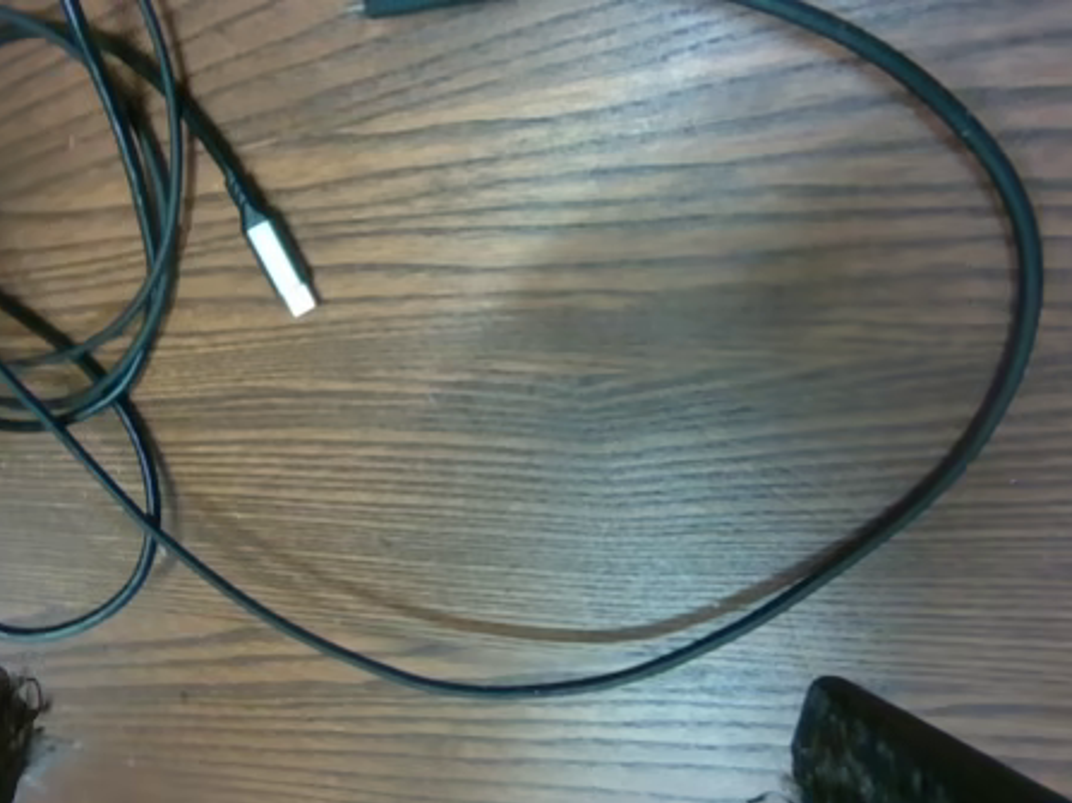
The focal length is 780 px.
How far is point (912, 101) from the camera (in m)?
0.160
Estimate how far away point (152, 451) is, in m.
0.278
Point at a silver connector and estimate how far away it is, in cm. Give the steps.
Pixel: (276, 262)
Opposite edges: (255, 224), (306, 311)
Size in pixels = √((306 - 255)² + (311 - 224)²) = 101 px
Actual size ≈ 2.8 cm
Depth = focal length × actual size / size in pixels = 780 × 2.8 / 101 = 21.6 cm
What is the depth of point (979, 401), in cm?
17.5
